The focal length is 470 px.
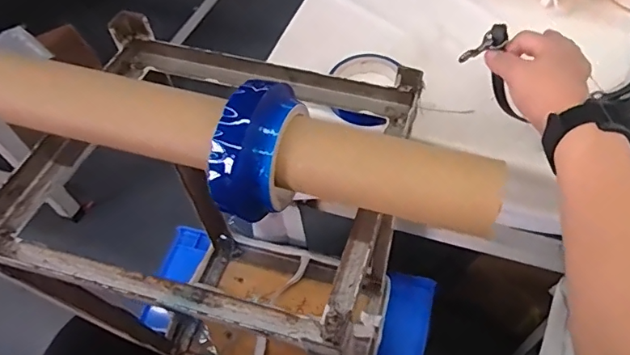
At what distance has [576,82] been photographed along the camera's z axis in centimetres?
37.8

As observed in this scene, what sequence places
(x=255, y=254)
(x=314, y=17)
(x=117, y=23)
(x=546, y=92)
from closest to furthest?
1. (x=546, y=92)
2. (x=117, y=23)
3. (x=314, y=17)
4. (x=255, y=254)

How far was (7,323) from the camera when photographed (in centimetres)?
145.4

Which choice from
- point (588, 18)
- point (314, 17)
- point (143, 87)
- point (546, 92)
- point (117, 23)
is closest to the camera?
point (546, 92)

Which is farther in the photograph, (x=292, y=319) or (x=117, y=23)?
(x=117, y=23)

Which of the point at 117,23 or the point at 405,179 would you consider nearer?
the point at 405,179

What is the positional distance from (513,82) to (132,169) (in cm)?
153.2

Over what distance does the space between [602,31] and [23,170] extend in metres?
0.705

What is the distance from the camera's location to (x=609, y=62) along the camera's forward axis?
56.1 centimetres

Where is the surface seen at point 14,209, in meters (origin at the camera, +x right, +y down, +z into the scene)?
(-0.263, 0.028, 0.460)

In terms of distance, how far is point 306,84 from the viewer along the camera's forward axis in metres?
0.519

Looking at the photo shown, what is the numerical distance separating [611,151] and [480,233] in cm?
10.8

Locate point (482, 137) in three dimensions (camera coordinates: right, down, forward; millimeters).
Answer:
(205, -49, 552)

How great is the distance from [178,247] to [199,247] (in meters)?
0.038

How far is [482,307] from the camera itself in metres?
1.120

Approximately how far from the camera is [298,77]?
518 mm

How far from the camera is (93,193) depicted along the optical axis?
1.696 metres

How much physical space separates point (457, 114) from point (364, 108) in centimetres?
13.7

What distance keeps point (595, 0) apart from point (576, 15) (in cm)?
5.9

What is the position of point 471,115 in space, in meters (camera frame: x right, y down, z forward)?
(0.192, -0.076, 0.557)

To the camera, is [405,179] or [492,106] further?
[492,106]

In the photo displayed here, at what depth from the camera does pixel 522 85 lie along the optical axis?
0.369 m

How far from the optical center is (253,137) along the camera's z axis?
14.92 inches
